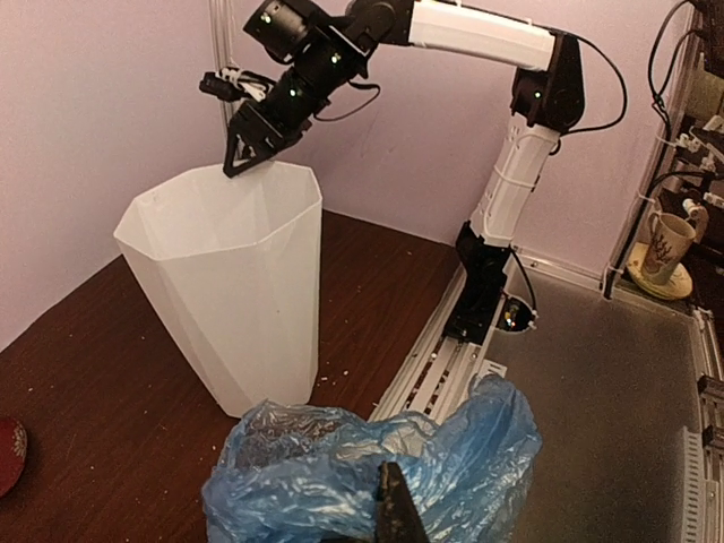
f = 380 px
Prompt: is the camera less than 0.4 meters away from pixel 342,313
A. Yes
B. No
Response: B.

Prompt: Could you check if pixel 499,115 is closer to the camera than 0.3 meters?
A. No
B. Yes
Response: A.

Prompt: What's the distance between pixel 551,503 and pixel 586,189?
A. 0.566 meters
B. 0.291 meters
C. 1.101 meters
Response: A.

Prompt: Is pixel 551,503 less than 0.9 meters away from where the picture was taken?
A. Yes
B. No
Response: A.

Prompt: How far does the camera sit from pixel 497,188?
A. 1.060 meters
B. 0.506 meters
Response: B.

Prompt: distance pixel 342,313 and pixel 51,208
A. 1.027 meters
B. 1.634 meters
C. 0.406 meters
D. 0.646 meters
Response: D.

